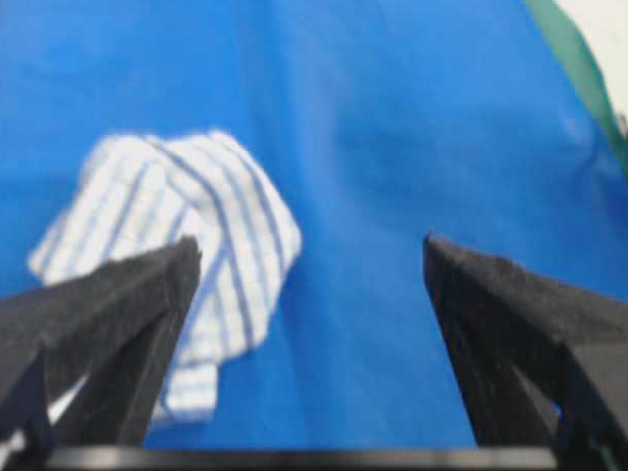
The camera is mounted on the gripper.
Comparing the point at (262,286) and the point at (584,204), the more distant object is the point at (584,204).
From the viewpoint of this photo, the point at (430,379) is three hundred seventy-one millimetres away.
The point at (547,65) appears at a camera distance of five hundred thirty-eight millimetres.
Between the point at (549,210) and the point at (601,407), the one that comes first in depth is the point at (601,407).
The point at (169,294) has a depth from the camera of one hundred forty-two millimetres.
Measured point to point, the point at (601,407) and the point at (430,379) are two hundred ninety millimetres apart.
